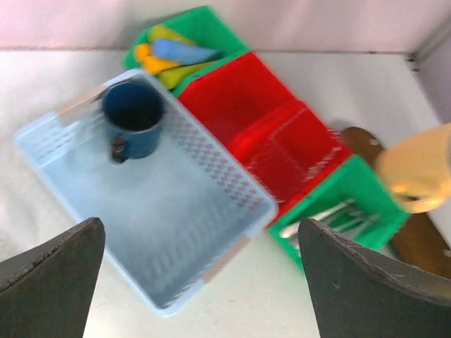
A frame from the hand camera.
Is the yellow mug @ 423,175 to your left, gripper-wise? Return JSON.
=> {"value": false}
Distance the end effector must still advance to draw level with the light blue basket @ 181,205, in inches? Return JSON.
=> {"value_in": 8.9}
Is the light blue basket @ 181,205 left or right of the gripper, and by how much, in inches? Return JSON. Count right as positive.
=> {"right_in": -1.3}
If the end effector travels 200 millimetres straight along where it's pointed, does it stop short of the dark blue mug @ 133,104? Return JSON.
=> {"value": true}
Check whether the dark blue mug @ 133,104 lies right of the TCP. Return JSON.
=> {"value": false}
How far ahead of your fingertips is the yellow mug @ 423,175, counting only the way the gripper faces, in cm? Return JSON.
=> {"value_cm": 15.6}
